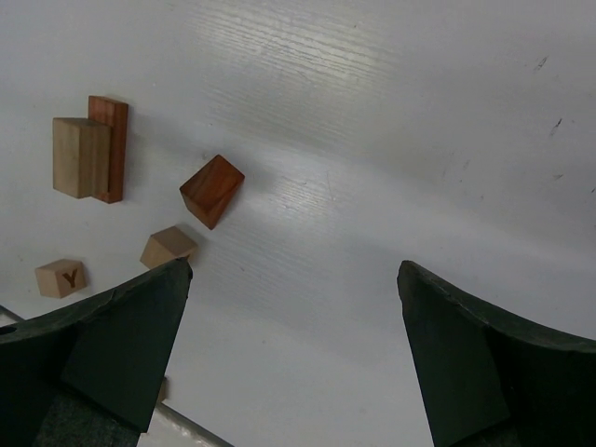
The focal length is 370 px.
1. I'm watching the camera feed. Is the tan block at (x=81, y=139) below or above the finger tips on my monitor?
Above.
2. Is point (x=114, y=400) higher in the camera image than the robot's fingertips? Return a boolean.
False.
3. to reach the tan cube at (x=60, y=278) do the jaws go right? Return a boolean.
False
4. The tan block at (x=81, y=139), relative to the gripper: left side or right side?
Left.
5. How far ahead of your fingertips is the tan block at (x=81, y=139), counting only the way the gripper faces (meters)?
0.145 m.
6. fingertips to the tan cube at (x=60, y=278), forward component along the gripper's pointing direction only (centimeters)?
10.3 cm.
